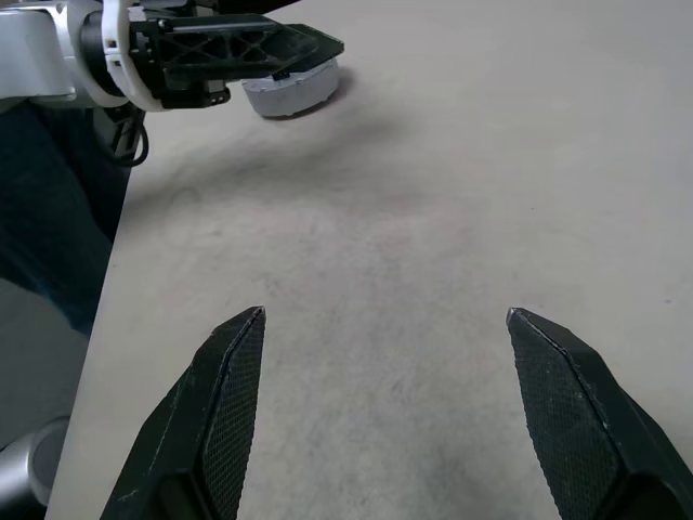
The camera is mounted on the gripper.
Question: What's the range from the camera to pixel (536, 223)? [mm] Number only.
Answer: 204

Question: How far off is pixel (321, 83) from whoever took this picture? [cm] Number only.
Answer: 33.1

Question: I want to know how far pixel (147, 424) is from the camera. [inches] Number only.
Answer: 2.7

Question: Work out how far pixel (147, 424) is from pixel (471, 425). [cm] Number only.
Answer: 12.1

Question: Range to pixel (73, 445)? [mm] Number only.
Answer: 211

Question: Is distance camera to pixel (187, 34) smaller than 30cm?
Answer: Yes.

